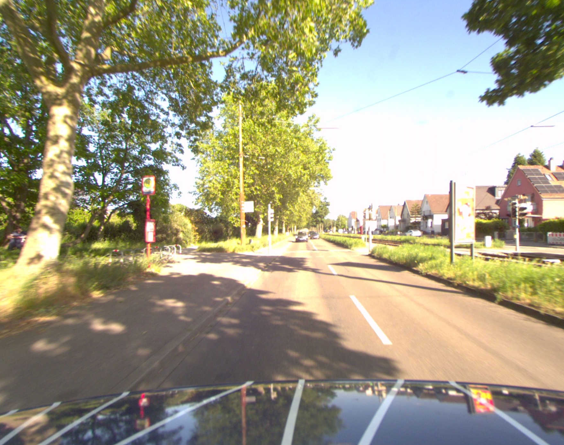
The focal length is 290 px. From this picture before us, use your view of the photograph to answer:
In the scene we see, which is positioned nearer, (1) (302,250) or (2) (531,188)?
(1) (302,250)

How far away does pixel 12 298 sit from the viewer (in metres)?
5.27

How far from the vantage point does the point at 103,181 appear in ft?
67.5

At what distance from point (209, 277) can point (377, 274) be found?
6308 millimetres

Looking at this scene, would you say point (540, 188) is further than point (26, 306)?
Yes

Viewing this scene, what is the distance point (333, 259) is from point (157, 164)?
41.6 feet

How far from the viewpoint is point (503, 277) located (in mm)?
7398

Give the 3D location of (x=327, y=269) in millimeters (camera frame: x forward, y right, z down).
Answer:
(12766, 2075, 2106)

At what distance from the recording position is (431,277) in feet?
29.4

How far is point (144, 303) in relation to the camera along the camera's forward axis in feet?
21.4

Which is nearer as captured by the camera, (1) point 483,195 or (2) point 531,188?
(2) point 531,188

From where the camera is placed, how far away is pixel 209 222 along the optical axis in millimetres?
33744

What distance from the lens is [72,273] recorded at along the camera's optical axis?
7.14 metres

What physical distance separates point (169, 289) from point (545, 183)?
48.1 metres

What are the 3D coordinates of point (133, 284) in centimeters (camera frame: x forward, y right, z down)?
(863, -419, 178)

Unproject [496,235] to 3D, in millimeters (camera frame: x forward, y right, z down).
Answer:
(35288, 27368, 1609)

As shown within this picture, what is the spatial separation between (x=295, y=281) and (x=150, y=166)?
45.2 ft

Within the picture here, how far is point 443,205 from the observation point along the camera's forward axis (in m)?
67.2

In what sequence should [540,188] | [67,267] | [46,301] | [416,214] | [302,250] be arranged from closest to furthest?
[46,301] < [67,267] < [302,250] < [540,188] < [416,214]

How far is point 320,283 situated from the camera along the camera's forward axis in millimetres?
9518

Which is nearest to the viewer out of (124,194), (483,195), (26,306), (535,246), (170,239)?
(26,306)

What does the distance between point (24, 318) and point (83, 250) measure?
12782 millimetres

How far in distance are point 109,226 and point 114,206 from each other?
305cm
